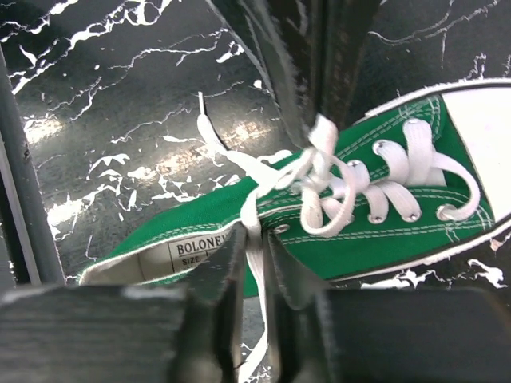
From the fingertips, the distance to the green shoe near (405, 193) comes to 7 cm.
